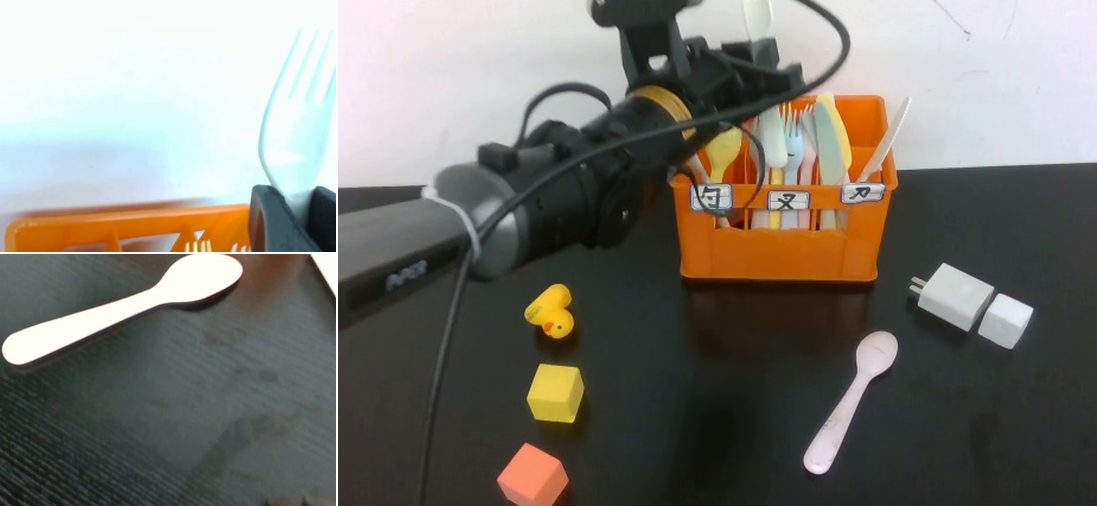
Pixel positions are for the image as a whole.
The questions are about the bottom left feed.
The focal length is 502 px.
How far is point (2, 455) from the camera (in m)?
0.28
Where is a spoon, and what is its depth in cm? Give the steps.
Position in the image: (124, 309)
Opposite edges: (2, 347), (238, 262)
Size in pixels = √((238 − 2)² + (347 − 262)²) = 251 px
Actual size ≈ 16.3 cm
Depth = focal length × actual size ÷ size in pixels = 502 × 16.3 ÷ 251 = 32.6 cm
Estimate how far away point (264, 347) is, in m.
0.30
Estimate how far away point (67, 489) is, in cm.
27.1
